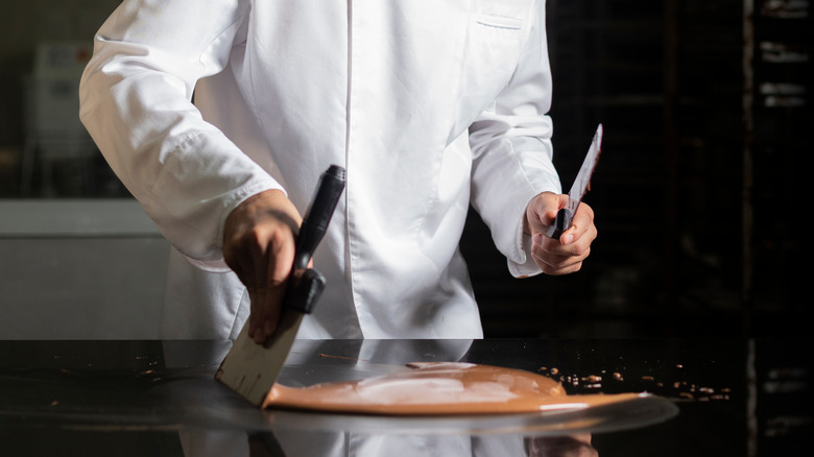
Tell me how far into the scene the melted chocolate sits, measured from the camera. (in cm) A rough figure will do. 129
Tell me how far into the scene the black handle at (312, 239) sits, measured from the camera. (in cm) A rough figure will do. 124
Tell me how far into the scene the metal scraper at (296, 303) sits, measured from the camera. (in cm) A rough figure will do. 123
